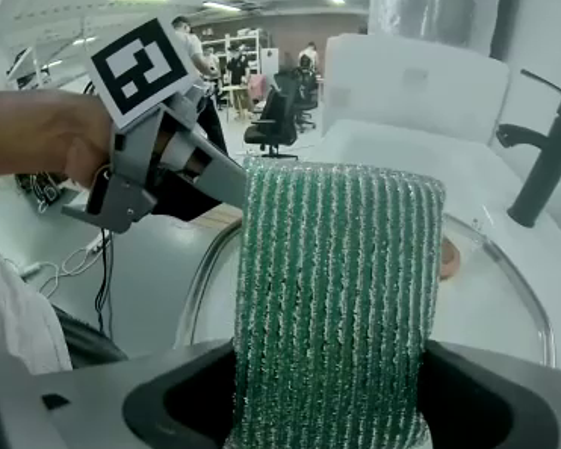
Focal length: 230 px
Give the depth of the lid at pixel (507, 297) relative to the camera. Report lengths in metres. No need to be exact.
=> 0.16 metres
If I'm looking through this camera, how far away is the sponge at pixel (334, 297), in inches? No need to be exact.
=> 3 inches
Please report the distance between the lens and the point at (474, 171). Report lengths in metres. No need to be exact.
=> 0.35 metres
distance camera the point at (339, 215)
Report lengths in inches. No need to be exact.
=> 4 inches
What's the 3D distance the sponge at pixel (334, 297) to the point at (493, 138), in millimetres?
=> 714 millimetres
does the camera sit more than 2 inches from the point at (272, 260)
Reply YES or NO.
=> YES
